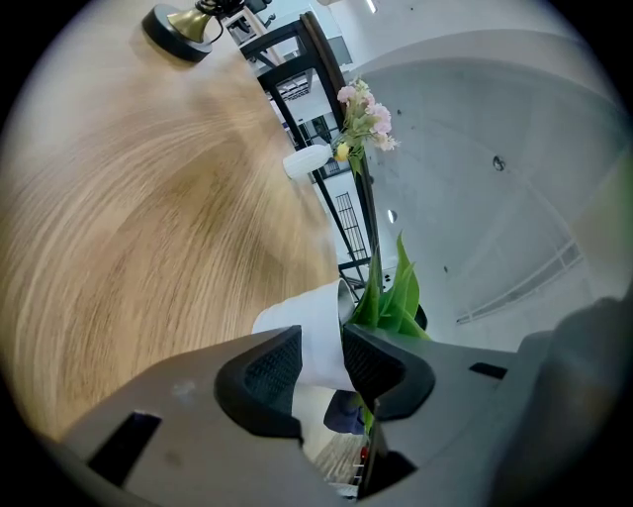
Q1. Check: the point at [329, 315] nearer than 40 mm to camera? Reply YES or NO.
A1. NO

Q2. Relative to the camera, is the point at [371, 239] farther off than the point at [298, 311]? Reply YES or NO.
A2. YES

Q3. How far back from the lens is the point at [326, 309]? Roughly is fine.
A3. 110 mm

